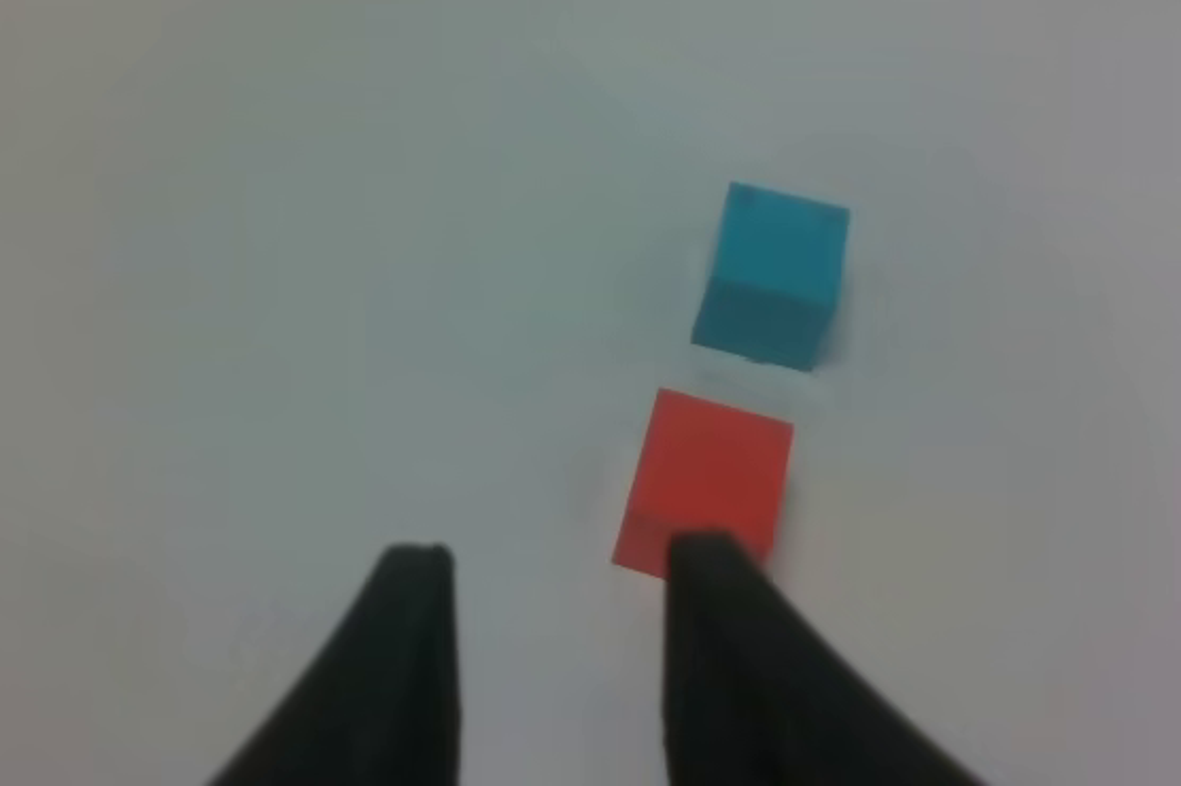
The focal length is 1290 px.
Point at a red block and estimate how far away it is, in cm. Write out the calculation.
Pixel: (708, 479)
Edges: (635, 476), (781, 513)
Span in pixels = √((781 − 635)² + (513 − 476)²) = 151 px
Physical span ≈ 4.1 cm
Depth = focal length × physical span / span in pixels = 1290 × 4.1 / 151 = 35.0 cm
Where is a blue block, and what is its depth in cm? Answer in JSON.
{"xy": [776, 270], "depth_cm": 40.2}
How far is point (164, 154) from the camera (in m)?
0.47
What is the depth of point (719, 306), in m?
0.41
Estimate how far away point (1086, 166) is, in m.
0.50
